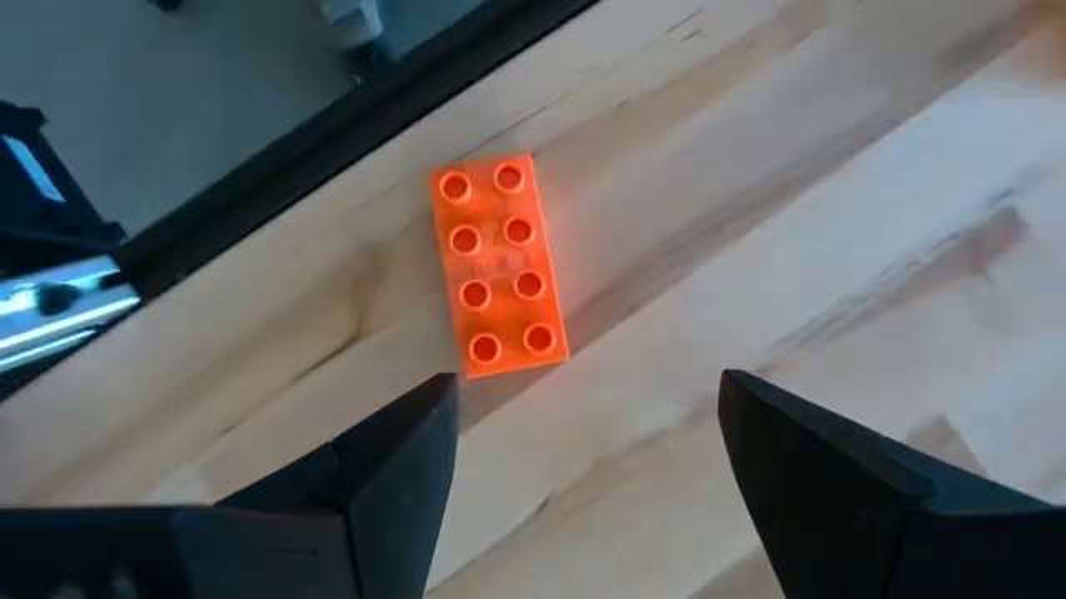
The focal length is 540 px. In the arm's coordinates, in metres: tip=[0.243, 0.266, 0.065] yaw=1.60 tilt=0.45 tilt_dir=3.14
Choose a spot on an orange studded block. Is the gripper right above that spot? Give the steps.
Orange studded block: at (487, 197)
Where the gripper would land: (571, 375)
Offset right in the picture ≈ -0.026 m
Offset up in the picture ≈ 0.055 m
Picture right, in the arm's axes = (cos(yaw), sin(yaw)) = (cos(1.60), sin(1.60)) = (-0.029, 1.000)
Picture up, in the arm's axes = (-sin(yaw), cos(yaw)) = (-1.000, -0.029)
Move = offset right * picture right + offset up * picture up = -0.026 * (-0.029, 1.000) + 0.055 * (-1.000, -0.029) = (-0.054, -0.028) m
Target = tip + move = (0.243, 0.266) + (-0.054, -0.028) = (0.189, 0.238) m
Length of the move = sqrt((-0.054)^2 + (-0.028)^2) = 0.061 m
Lined up (within 0.02 m)? 0.061 >= 0.02, so no
